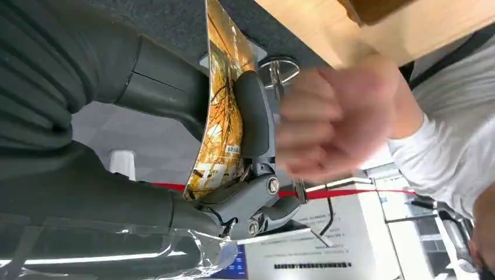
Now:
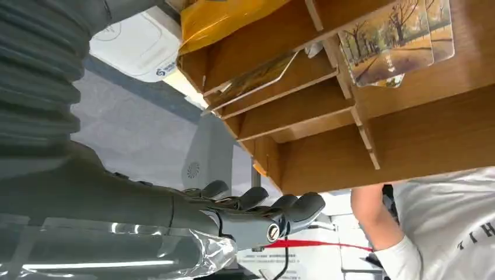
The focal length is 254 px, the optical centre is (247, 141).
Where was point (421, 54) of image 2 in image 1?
out of view
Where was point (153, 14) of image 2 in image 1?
out of view
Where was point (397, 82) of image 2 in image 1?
out of view
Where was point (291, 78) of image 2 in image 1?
out of view
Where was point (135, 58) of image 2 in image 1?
out of view
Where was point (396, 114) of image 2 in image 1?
out of view
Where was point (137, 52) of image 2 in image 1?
out of view
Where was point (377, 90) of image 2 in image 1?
out of view
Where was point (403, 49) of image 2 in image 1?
out of view
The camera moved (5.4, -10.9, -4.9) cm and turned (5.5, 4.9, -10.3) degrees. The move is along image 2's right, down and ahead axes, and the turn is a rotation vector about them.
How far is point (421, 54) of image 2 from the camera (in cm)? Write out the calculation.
Same point in image 1: out of view, so can't triangulate
Depth ≈ 17.8 cm
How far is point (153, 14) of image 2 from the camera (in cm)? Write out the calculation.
Same point in image 1: out of view, so can't triangulate
Depth ≈ 19.4 cm
